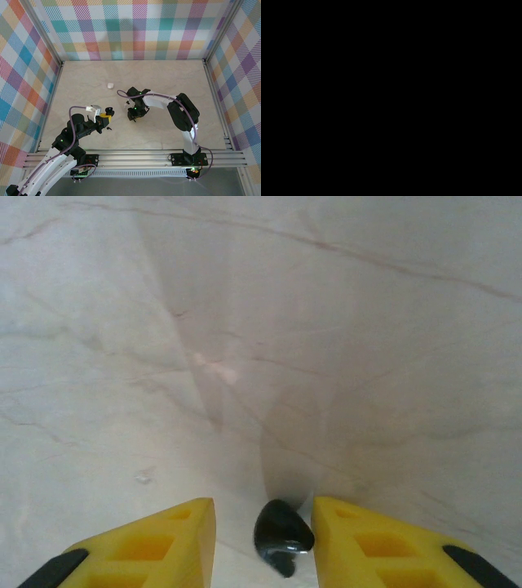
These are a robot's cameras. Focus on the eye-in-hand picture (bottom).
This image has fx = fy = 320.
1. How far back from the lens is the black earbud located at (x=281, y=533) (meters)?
0.086 meters
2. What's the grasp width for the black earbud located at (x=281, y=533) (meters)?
0.016 meters
